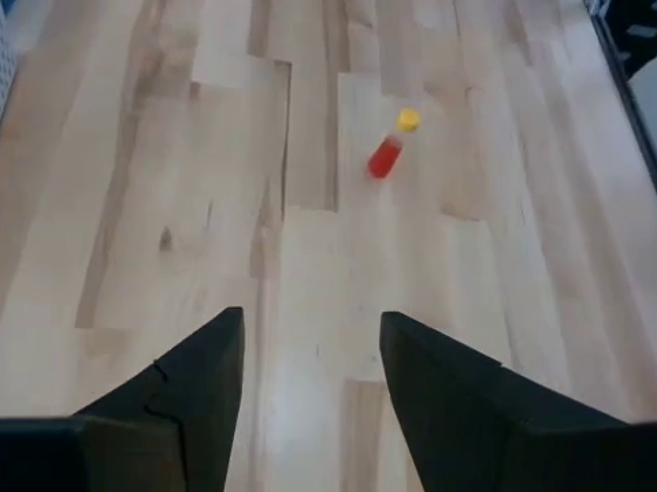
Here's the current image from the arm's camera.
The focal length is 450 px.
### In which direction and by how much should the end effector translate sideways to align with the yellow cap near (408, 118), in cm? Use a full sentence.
The TCP must translate sideways to align with the yellow cap near (408, 118), by 8.7 cm to the right.

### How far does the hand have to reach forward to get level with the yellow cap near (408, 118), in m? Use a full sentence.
The approach depth from the fingertips to the yellow cap near (408, 118) is about 0.238 m.

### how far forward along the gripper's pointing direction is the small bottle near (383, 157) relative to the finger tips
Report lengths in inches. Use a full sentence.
Only counting the approach direction, the small bottle near (383, 157) is forward of the fingertip plane by 10.3 in.

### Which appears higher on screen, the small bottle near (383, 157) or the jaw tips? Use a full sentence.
The small bottle near (383, 157) is higher in the picture.

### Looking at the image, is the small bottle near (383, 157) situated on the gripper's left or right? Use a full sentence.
Relative to the end effector, the small bottle near (383, 157) falls on the right.

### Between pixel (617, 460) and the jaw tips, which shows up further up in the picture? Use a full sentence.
The jaw tips are further up in the picture.

